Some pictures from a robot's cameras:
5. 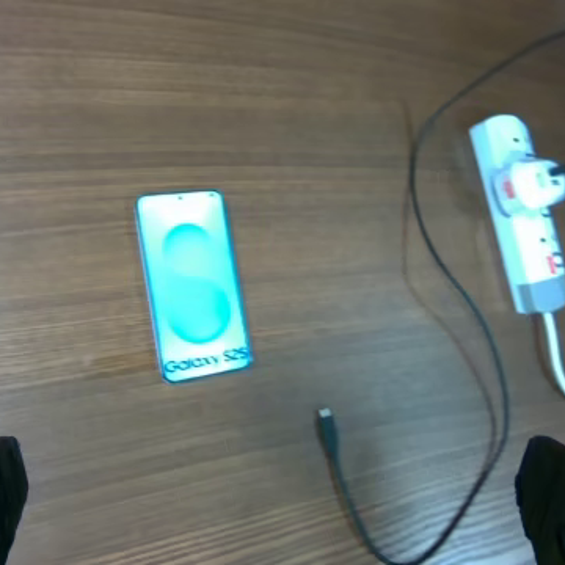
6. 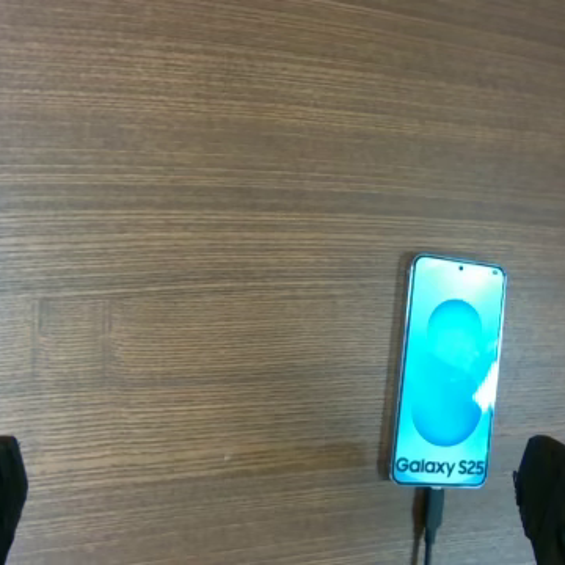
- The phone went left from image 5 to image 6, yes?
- No.
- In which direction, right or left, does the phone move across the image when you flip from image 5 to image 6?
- Right.
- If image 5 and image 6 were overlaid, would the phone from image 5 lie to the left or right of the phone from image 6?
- Left.
